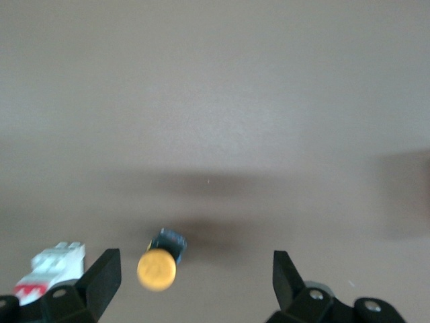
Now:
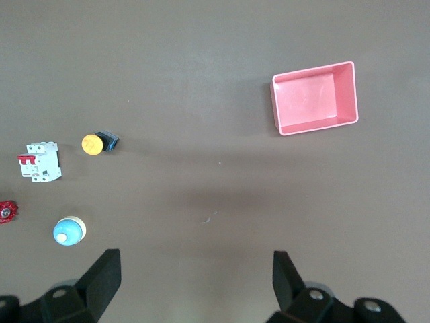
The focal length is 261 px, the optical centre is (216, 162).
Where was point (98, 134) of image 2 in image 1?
[160, 241]
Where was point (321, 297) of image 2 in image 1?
on the gripper
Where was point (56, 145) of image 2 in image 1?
[82, 248]
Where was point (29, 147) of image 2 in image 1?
[40, 259]
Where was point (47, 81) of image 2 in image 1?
[79, 147]
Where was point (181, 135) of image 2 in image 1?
[291, 238]
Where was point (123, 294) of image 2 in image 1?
out of view
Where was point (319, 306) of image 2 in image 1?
on the gripper
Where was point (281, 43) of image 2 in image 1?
out of view
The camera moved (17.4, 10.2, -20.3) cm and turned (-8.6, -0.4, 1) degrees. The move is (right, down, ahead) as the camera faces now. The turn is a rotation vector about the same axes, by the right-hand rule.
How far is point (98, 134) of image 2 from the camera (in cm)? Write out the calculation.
Match in image 1: (160, 241)
Lens distortion: small
With the camera's turn undone = (160, 241) rotated by (8.6, 0.4, -1) degrees = (165, 201)
Disparity in x = 165 - 98 = 67 px
Pixels from centre = 165 - 216 = -51 px
Depth = (focal length * move right - pixels from centre * move ahead) / disparity = (261 * 17.4 - (-51) * (-20.3)) / 67 = (4541.4 - 1035.3) / 67 = 3506.1 / 67 = 52.3 cm
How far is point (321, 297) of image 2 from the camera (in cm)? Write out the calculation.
Match in image 1: it moves with the camera, so can't triangulate
Depth: about 10.2 cm
